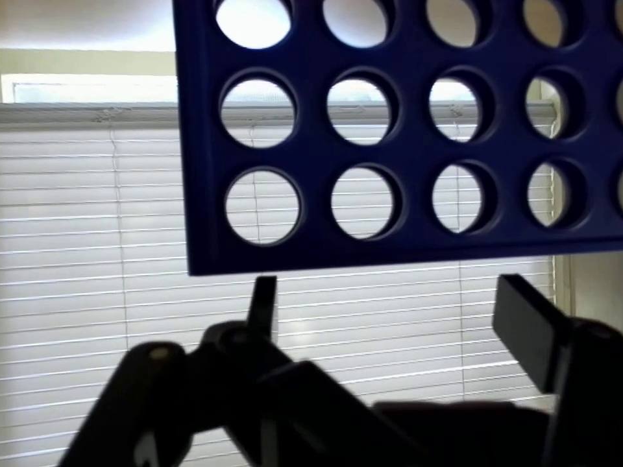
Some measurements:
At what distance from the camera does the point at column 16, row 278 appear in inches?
24.3 in
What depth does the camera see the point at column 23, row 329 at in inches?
24.4 in
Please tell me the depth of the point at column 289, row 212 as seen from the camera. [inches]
27.5 in
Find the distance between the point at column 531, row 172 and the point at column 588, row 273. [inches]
29.1 in
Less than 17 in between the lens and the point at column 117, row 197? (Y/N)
N
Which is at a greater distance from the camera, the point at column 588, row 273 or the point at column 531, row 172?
The point at column 588, row 273
